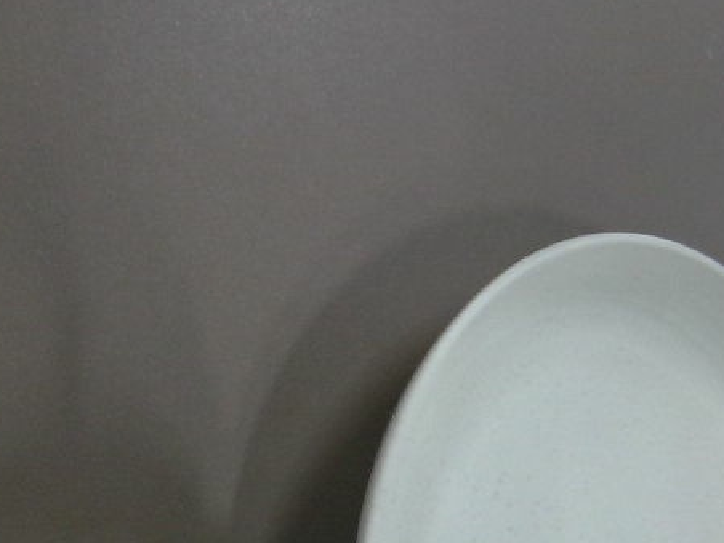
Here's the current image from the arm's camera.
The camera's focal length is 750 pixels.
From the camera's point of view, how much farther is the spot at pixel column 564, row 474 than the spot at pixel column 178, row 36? I'd say 0.029 m.
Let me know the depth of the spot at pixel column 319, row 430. 0.186 m, roughly.
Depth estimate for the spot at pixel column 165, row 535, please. Approximately 0.163 m.
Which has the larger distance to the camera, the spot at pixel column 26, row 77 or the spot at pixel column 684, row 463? The spot at pixel column 684, row 463, I'd say.
